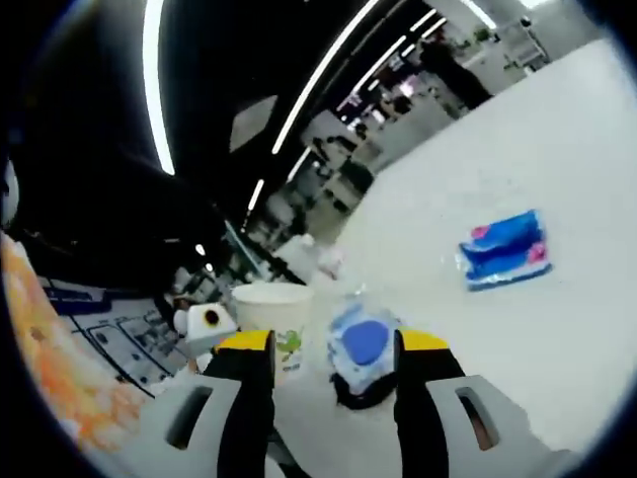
Who is nearer to the camera, the point at (352, 377) or the point at (314, 67)? Closer: the point at (352, 377)
Which of these two is further from the camera: the point at (467, 330), the point at (483, 260)? The point at (483, 260) is deeper.
How far from the point at (483, 260) is the point at (405, 77)? It comes to 3.368 meters.
Depth check: is the point at (405, 170) in front of the point at (405, 77) from the camera's point of view? Yes
Depth to the point at (376, 275), please. Roughly 0.474 meters.
